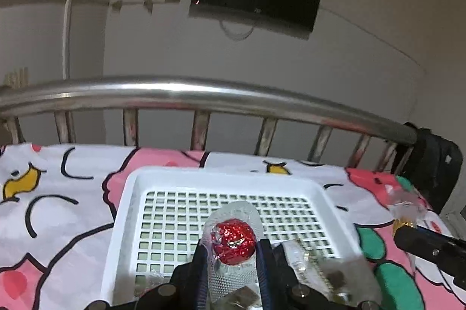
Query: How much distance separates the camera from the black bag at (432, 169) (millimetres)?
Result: 595 millimetres
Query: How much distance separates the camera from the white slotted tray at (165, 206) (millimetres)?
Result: 316 millimetres
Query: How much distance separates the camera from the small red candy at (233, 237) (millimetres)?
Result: 116 millimetres
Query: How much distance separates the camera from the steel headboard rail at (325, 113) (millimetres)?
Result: 454 millimetres
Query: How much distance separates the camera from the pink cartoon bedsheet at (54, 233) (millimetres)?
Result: 237 millimetres
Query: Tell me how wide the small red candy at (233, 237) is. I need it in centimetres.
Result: 2.3 centimetres
